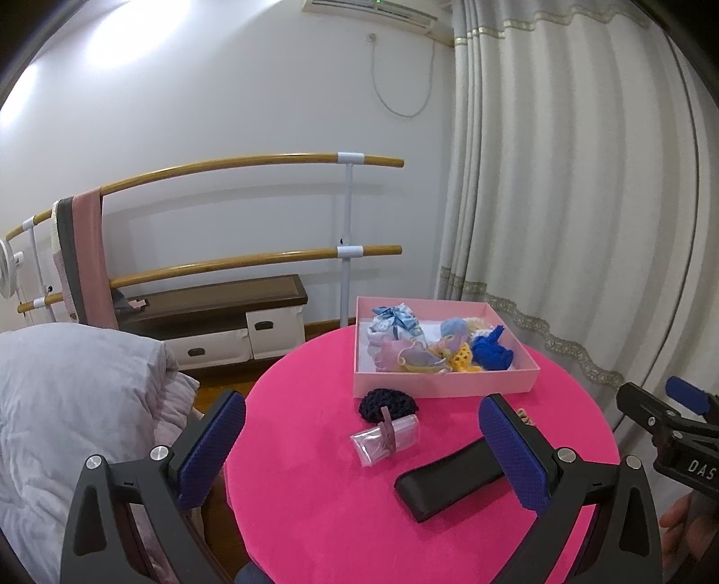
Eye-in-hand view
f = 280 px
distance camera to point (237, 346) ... 139.8cm
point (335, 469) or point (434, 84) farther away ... Point (434, 84)
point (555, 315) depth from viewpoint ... 110.9cm
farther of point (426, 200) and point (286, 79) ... Point (426, 200)
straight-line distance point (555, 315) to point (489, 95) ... 121.5cm
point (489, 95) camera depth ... 114.0cm
